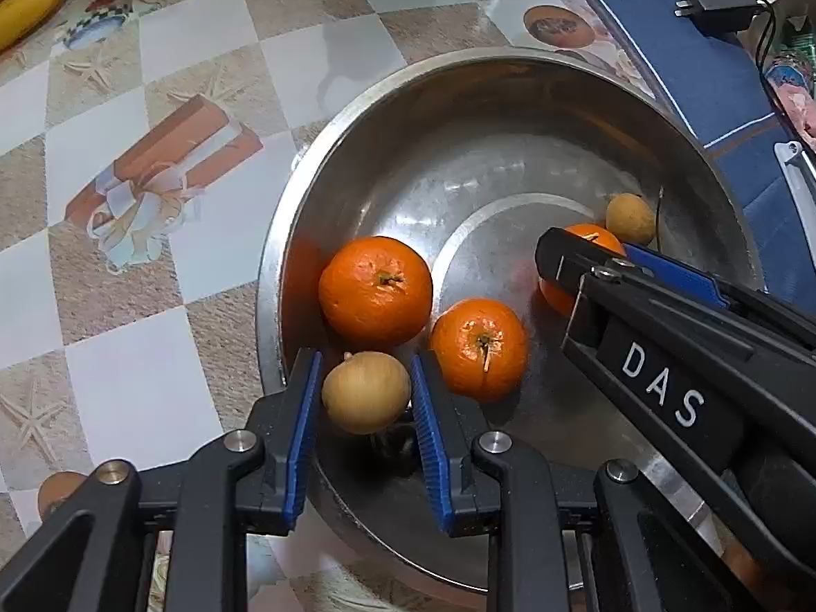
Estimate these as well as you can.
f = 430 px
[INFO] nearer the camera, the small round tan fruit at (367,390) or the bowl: the small round tan fruit
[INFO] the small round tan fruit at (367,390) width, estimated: 0.025 meters
